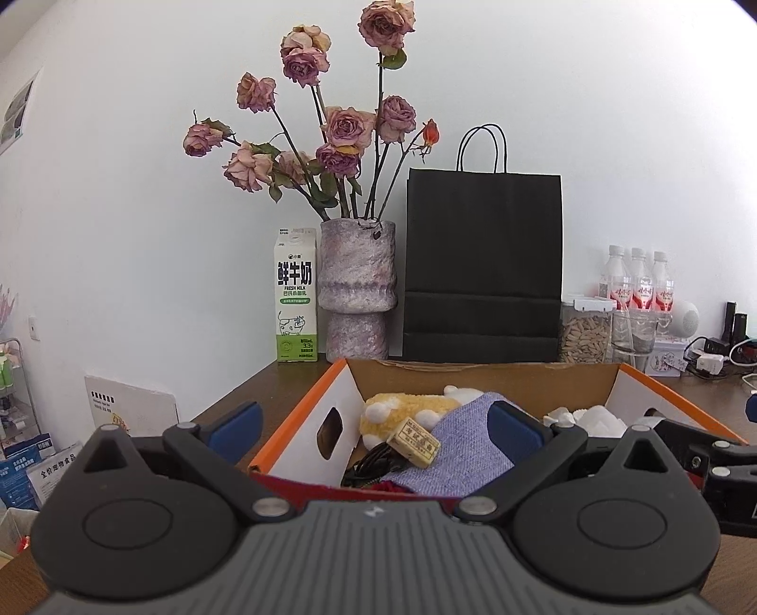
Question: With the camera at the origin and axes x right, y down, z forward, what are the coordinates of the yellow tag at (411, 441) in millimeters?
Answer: [23, 80, 218]

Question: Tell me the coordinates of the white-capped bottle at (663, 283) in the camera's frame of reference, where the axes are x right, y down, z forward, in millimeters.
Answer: [587, -68, 542]

